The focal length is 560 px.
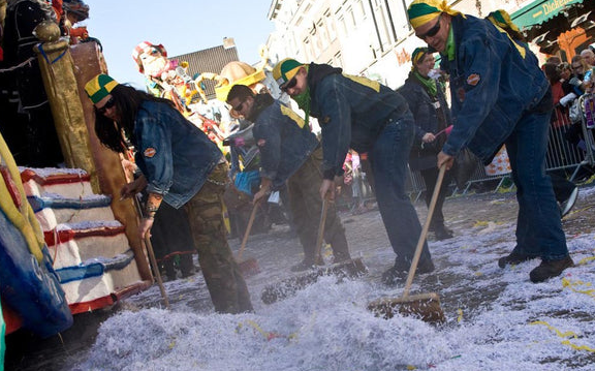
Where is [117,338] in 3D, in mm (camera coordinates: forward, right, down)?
(3273, -1057, 896)

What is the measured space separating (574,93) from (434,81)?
3.56 metres

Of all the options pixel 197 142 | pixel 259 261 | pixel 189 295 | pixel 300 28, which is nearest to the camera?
pixel 197 142

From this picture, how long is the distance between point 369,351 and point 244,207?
941cm

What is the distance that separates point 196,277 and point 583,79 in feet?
22.0

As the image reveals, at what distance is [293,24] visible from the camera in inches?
1733

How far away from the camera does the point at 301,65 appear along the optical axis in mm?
4821

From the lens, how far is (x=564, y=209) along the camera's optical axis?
4870 millimetres

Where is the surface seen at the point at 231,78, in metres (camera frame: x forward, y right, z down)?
(9.70, -1.14, -1.86)

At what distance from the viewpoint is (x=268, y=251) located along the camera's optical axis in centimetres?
915

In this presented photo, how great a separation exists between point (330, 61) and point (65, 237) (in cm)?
3354

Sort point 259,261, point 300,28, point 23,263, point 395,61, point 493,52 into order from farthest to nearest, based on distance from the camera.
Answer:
point 300,28 → point 395,61 → point 259,261 → point 493,52 → point 23,263

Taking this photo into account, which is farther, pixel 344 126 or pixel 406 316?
pixel 344 126

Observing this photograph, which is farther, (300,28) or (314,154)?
(300,28)

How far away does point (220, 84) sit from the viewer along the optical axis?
31.6 ft

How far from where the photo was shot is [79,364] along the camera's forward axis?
336 cm

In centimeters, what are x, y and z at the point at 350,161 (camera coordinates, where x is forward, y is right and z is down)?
(1417, 135, -60)

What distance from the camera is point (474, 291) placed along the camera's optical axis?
136 inches

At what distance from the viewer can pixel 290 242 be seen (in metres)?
10.0

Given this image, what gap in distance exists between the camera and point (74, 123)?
145 inches

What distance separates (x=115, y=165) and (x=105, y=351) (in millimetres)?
1233

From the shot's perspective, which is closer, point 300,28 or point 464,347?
point 464,347

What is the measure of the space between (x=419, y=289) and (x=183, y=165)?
1893mm
